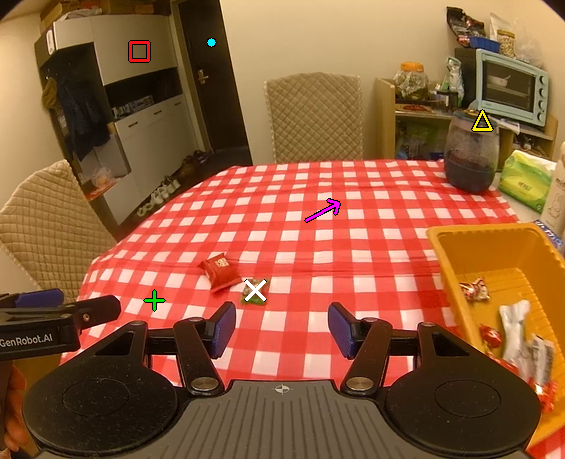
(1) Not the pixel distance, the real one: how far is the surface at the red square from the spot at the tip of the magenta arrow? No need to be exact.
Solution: About 2692 millimeters
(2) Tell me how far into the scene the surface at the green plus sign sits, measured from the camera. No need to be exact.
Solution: About 354 millimeters
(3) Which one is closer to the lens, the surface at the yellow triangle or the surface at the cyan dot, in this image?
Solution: The surface at the yellow triangle
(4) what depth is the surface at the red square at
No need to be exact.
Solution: About 1782 millimeters
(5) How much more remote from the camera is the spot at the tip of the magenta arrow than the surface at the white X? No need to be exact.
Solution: About 149 millimeters
